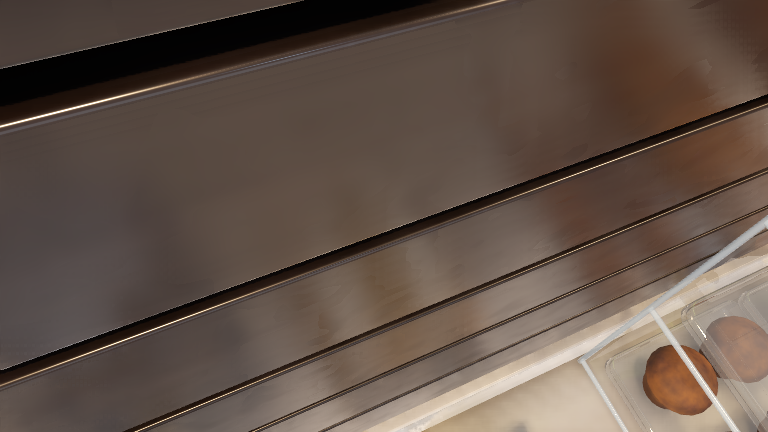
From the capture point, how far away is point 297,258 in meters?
0.151

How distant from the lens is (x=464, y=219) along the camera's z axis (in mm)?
178

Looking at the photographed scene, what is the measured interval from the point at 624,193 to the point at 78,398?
197mm

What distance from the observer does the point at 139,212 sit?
10.7 centimetres

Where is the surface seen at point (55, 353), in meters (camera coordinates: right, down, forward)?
(-0.081, 0.034, 0.146)

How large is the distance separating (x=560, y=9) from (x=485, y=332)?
251 millimetres

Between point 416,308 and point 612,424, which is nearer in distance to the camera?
point 416,308

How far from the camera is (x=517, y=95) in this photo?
13.0 centimetres

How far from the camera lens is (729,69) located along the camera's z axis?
0.557 feet

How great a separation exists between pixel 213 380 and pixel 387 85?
137 millimetres

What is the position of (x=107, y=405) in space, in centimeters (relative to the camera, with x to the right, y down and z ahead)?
(-8.3, 5.7, 17.9)

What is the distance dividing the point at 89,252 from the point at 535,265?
0.653 feet

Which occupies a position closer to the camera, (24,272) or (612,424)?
(24,272)

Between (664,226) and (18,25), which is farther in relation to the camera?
(664,226)

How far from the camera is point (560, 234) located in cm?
23.6

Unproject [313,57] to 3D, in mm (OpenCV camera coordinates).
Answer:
(-11, -25, 93)

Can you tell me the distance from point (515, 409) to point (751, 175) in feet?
1.352

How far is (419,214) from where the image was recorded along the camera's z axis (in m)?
0.161

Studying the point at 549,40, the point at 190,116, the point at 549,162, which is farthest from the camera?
the point at 549,162

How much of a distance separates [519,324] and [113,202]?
0.979ft

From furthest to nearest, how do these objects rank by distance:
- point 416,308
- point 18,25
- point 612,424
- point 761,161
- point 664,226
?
point 612,424 → point 664,226 → point 761,161 → point 416,308 → point 18,25

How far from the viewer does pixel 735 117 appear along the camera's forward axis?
210 millimetres

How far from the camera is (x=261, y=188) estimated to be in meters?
0.117
